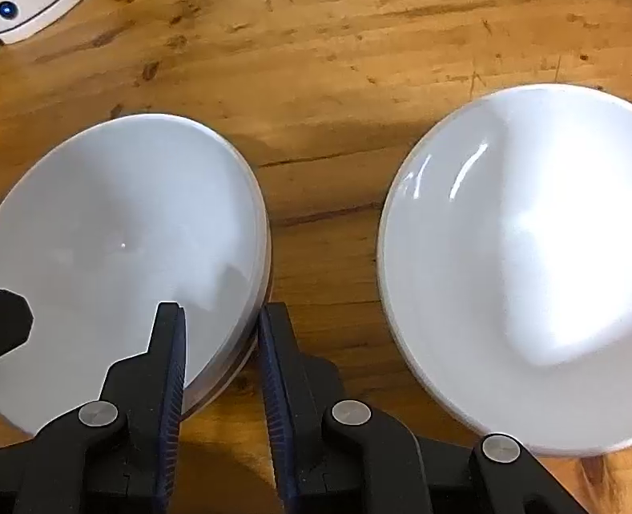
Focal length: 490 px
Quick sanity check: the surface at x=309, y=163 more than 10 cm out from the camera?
Yes.
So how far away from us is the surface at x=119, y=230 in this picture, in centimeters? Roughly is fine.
Close to 17 cm.
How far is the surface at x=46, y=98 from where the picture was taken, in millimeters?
Close to 309 mm.
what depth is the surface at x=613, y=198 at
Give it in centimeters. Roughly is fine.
Roughly 14 cm.
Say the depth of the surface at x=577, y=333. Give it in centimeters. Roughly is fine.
It's roughly 15 cm from the lens.
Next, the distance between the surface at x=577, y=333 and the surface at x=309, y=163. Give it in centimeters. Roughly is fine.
The distance is about 14 cm.
